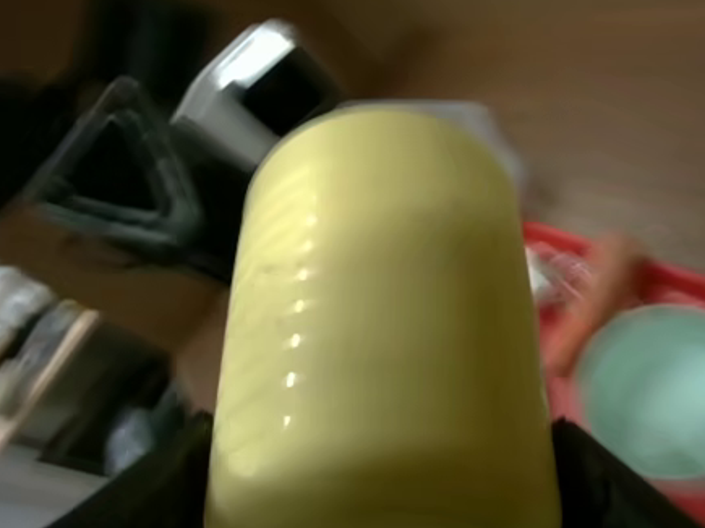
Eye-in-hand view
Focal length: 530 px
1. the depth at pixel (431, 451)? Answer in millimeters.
74
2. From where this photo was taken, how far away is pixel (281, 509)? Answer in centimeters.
7
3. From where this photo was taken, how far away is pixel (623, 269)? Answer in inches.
16
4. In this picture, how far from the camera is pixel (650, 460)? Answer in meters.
0.36
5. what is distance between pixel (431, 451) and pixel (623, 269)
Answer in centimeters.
40
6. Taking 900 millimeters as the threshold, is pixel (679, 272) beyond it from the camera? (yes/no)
no
